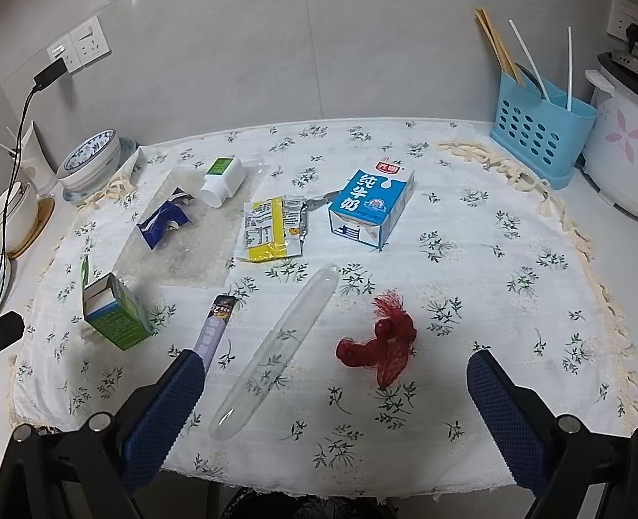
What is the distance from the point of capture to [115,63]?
0.449 meters

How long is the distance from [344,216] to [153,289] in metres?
0.254

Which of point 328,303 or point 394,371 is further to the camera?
point 328,303

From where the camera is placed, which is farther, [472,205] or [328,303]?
[472,205]

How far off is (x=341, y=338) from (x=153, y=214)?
0.326 m

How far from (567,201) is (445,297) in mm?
275

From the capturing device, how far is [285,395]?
0.278 metres

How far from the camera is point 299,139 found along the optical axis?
52.1 cm

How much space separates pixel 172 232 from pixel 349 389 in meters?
0.322

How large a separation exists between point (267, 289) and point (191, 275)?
0.345 ft

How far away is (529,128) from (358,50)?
291mm

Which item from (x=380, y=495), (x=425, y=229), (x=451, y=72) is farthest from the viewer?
(x=451, y=72)

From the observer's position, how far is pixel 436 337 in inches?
11.43

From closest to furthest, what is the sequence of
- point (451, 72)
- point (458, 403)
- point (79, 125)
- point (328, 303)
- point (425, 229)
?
point (458, 403) → point (328, 303) → point (425, 229) → point (451, 72) → point (79, 125)

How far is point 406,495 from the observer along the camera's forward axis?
0.212 m

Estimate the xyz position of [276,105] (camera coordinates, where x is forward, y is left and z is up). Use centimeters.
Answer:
(53.4, 8.0, 27.5)

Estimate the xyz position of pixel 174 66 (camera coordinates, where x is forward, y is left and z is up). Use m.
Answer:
(0.469, 0.266, 0.345)

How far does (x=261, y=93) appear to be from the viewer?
51.5 centimetres

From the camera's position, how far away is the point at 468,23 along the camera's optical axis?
14.44 inches

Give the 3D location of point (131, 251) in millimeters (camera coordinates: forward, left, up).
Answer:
(422, 278, 13)

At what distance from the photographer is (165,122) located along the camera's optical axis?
565mm

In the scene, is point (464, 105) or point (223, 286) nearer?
point (223, 286)

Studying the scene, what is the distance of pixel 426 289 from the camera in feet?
1.060
